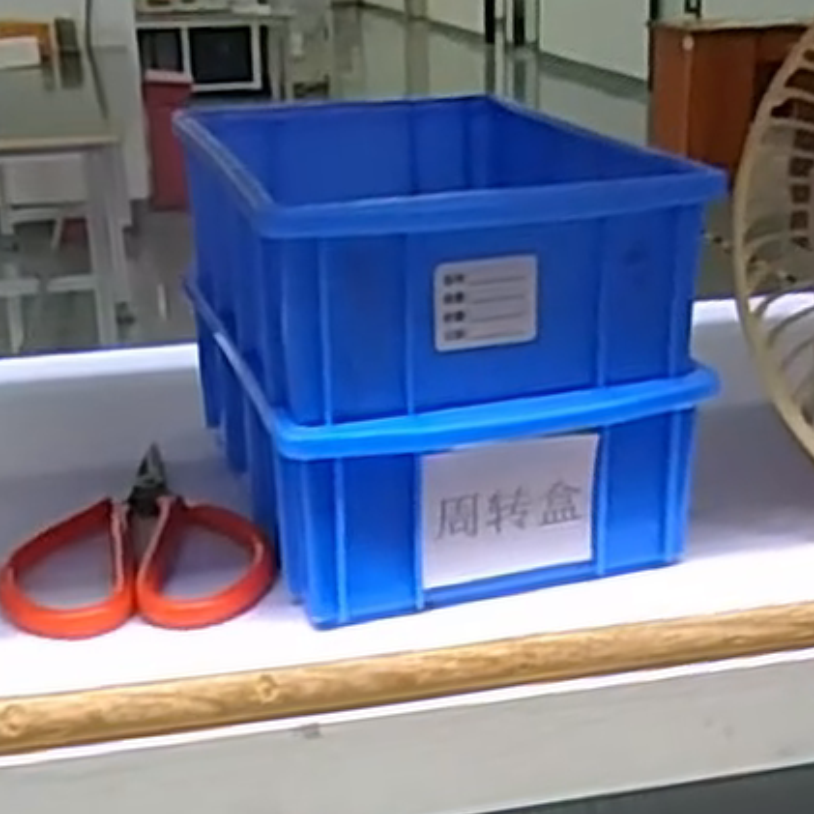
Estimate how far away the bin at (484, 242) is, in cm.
44.6
